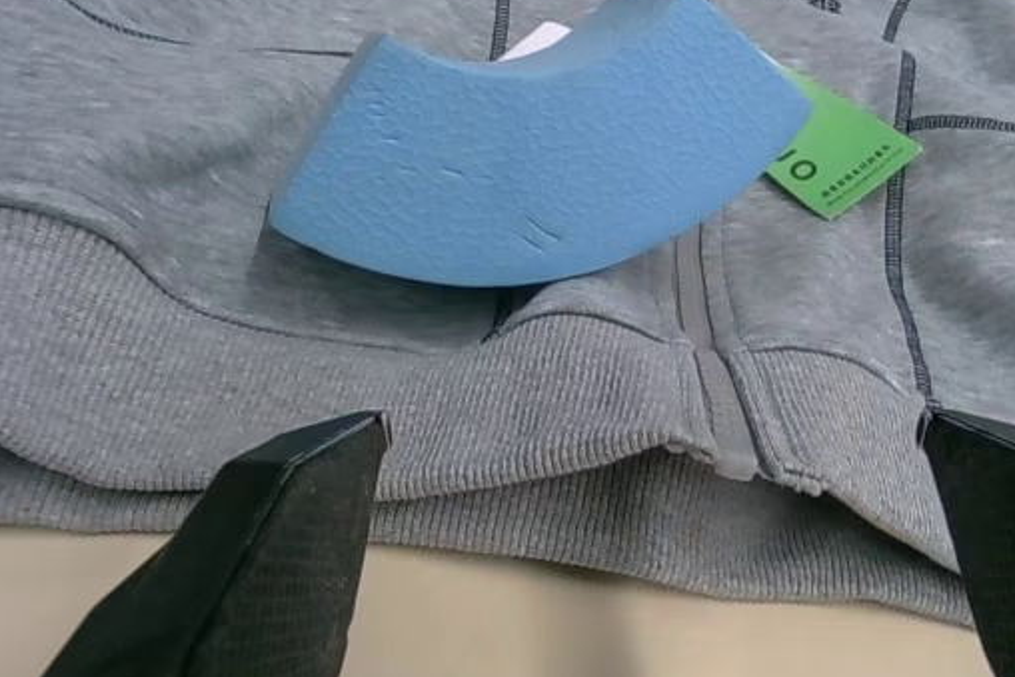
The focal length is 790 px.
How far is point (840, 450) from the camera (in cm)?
15.2
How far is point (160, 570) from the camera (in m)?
0.063
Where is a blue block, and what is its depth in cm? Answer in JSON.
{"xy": [550, 164], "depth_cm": 15.7}
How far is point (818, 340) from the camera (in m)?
0.177
